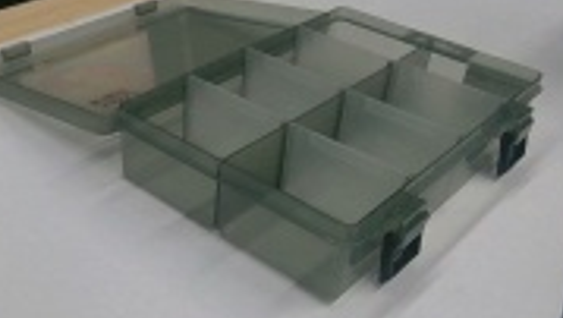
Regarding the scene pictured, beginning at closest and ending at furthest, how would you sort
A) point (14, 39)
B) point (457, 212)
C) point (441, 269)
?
point (441, 269) → point (457, 212) → point (14, 39)

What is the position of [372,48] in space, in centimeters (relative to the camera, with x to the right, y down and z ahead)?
(5.4, -6.8, 44.1)

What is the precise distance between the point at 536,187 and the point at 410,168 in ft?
0.26

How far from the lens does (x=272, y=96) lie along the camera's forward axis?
0.39m

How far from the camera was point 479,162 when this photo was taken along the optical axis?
0.38 metres

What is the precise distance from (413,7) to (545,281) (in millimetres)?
327

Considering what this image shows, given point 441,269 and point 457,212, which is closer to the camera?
point 441,269

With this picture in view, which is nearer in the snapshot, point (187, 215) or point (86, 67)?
point (187, 215)

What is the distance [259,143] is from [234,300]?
7.3 cm

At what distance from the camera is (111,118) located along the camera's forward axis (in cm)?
33.2

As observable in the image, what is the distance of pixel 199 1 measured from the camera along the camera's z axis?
0.52 m

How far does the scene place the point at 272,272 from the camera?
29.9 centimetres

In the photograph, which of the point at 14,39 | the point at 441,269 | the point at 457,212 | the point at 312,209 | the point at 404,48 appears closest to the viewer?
the point at 312,209

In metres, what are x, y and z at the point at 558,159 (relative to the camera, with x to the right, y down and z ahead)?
(0.152, 0.001, 0.413)

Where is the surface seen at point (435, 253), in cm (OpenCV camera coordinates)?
(6.9, 4.4, 32.6)

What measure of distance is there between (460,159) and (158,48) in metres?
0.22

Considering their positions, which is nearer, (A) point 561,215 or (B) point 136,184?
(B) point 136,184

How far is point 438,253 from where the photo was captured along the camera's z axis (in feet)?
1.07

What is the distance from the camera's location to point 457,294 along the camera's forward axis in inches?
12.03

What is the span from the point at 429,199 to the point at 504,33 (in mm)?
278

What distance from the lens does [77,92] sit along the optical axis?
398mm

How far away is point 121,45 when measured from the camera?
461 millimetres

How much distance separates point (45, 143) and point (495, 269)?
0.23 meters
